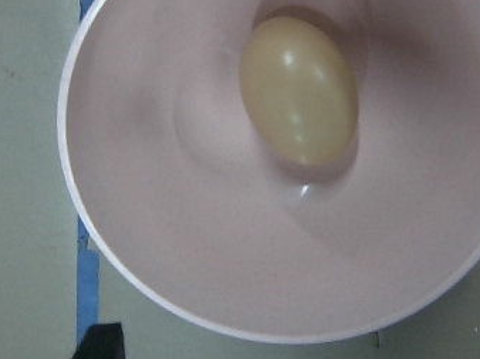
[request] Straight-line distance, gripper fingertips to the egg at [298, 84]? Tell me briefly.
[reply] Measured at the fingertips, my distance to the egg at [298, 84] is 10.2 cm.
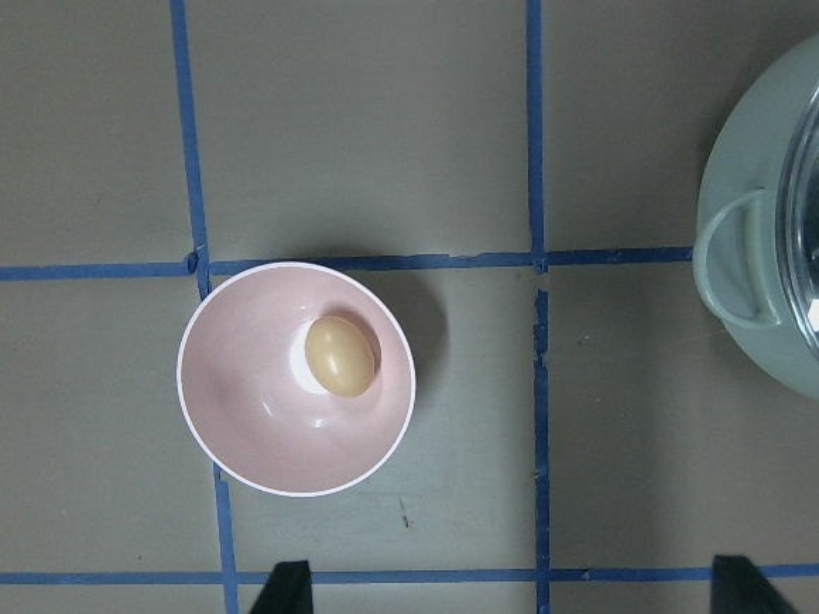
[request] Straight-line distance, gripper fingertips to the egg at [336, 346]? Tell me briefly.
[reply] Measured at the fingertips, my distance to the egg at [336, 346] is 30.0 cm.
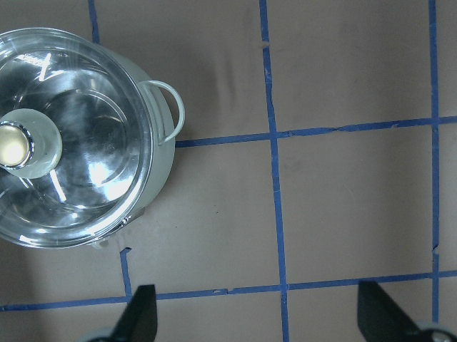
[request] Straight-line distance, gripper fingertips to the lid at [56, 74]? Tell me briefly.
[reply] Measured at the fingertips, my distance to the lid at [56, 74] is 40.3 cm.
